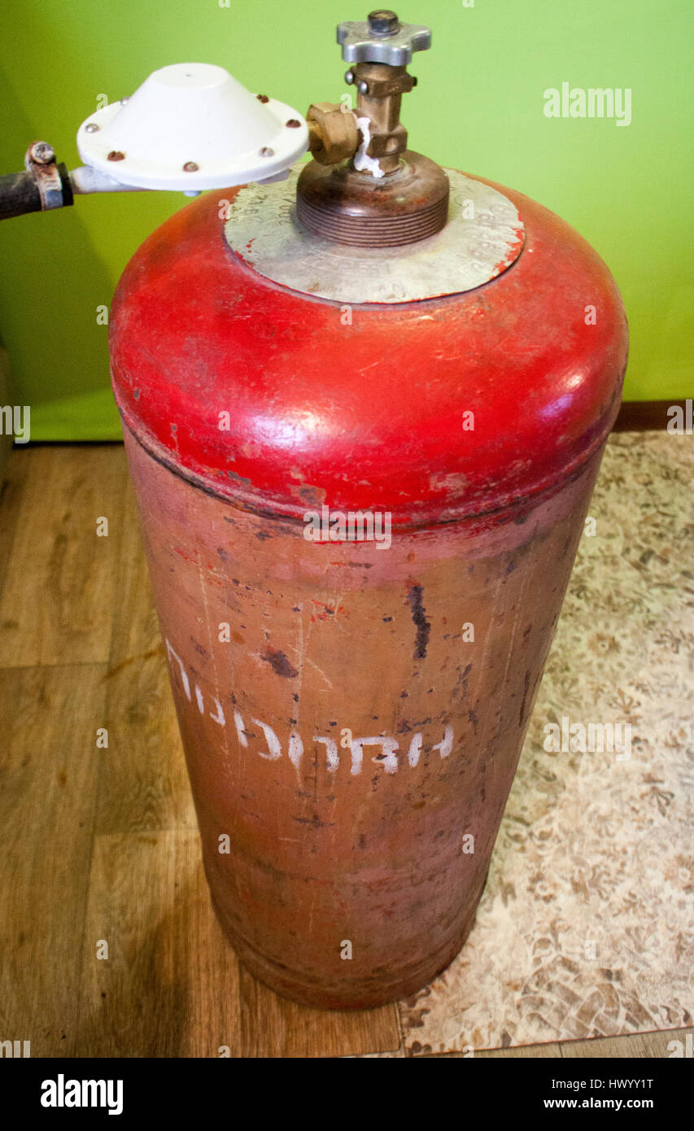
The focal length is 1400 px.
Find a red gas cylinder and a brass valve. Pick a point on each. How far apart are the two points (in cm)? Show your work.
Red gas cylinder: pixel (362, 550), depth ≈ 90.6 cm
Brass valve: pixel (373, 89), depth ≈ 91.9 cm
Gap across the image ≈ 30.2 cm
Depth gap = 91.9 − 90.6 = 1.3 cm
Straight-line distance = √(gap across the image² + depth gap²) = √(30.2² + 1.3²) = 30.2 cm
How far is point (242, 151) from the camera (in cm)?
86.3
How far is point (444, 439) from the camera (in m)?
0.88
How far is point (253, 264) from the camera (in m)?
0.95
